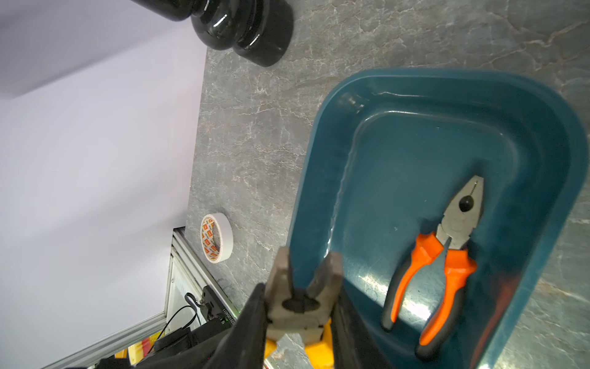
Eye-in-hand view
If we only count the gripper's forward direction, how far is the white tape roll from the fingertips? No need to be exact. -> About 10 inches.
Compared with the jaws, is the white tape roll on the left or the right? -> Left, as far as I can tell.
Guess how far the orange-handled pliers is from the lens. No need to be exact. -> 7 inches from the camera.
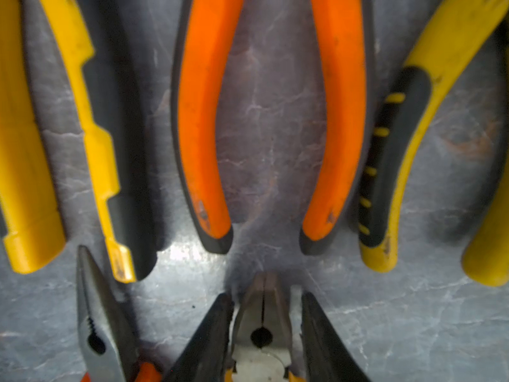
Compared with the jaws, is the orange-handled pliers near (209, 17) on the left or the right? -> Left, as far as I can tell.
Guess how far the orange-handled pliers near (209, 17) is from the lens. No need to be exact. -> 2 inches from the camera.
